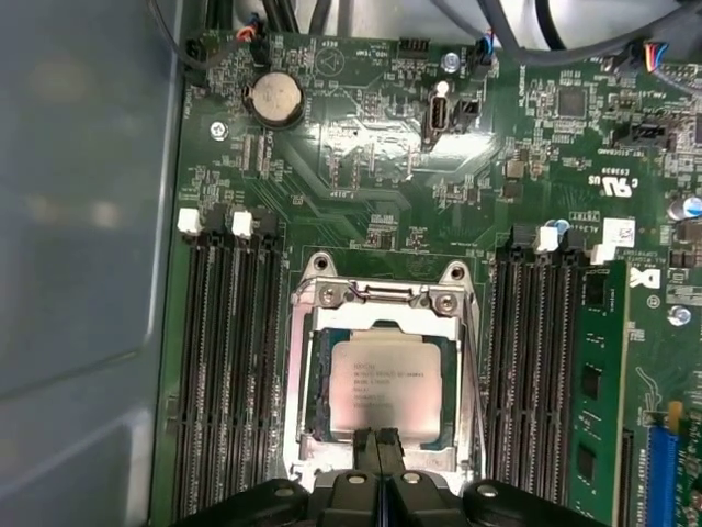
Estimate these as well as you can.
need width of the white sticker located at <618, 230>
[millimetres]

13 millimetres

